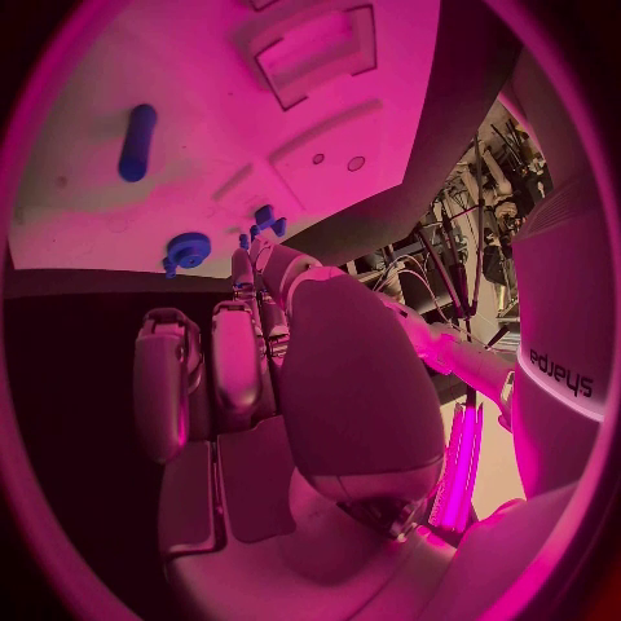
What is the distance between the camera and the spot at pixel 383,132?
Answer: 13.6cm
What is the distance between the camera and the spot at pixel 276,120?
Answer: 10.4cm
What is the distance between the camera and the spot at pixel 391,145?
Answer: 15.5cm
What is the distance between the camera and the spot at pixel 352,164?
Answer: 17.0cm
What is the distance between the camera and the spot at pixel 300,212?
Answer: 24.1cm
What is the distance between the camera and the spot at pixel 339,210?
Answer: 27.2cm
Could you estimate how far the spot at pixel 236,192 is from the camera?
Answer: 15.7cm
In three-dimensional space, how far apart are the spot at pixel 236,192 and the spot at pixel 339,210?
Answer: 17.7cm
